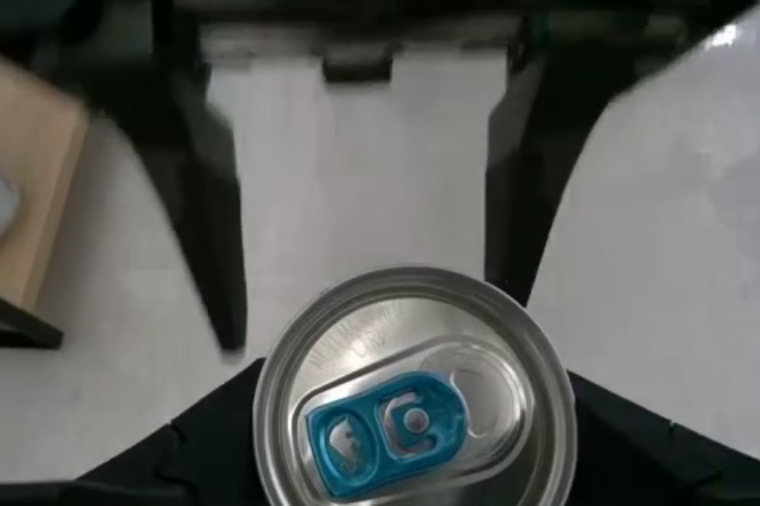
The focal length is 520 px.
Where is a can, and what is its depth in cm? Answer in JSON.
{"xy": [413, 413], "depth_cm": 8.1}
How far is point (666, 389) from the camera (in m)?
0.304
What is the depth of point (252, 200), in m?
0.349
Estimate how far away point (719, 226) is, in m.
0.343
